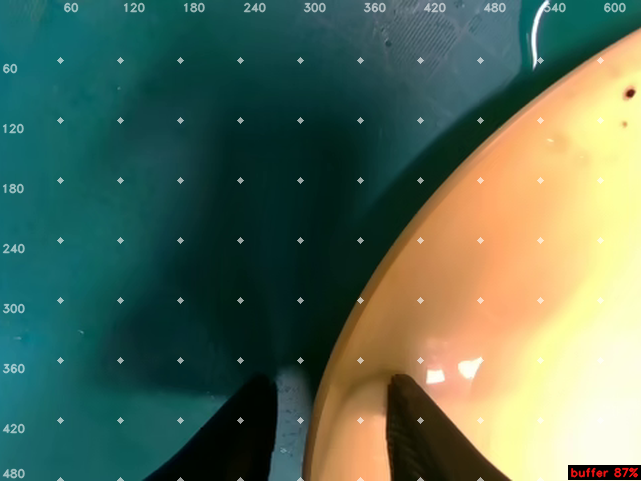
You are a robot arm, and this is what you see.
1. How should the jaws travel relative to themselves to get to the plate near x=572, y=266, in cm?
Right 5.1 cm / up 2.8 cm / forward 0.8 cm
